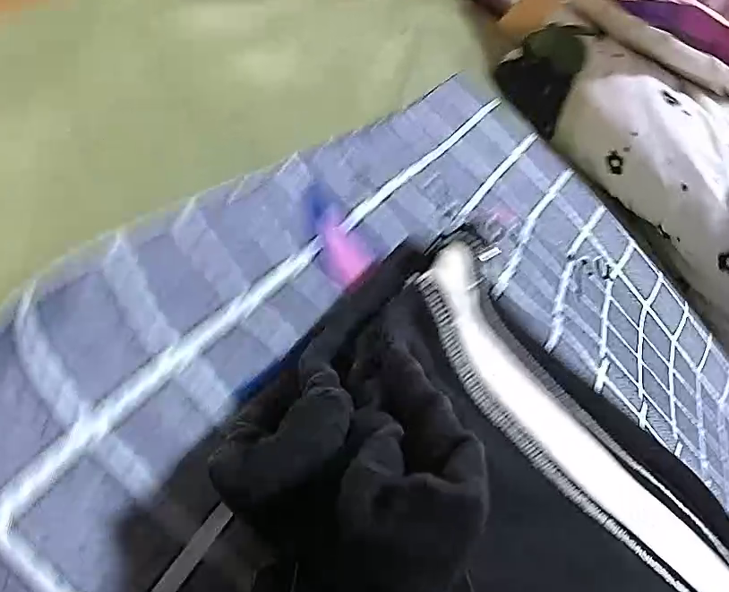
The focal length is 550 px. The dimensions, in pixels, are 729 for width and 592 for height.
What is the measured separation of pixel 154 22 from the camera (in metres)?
0.28

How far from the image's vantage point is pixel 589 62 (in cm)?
57.5

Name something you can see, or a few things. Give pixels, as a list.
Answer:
- pants [365, 452]

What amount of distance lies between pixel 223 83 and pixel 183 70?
0.02m

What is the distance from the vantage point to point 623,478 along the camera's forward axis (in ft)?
0.74

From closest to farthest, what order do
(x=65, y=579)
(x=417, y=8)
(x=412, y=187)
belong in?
(x=65, y=579) < (x=412, y=187) < (x=417, y=8)

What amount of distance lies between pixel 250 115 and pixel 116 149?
8.8cm

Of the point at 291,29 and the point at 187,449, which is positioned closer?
the point at 187,449

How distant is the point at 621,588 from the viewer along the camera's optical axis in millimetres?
187

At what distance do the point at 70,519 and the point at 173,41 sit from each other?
266 millimetres

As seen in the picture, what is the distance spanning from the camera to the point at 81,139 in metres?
0.19

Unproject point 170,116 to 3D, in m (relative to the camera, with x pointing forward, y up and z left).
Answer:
(0.231, 0.083, 0.086)

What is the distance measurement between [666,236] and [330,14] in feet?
1.38

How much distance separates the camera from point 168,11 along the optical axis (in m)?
0.29

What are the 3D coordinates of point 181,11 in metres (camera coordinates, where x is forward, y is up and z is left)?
(0.306, 0.185, 0.113)

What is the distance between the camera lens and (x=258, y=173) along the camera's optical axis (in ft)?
0.76

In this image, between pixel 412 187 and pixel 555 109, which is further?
pixel 555 109

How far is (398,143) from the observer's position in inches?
13.47
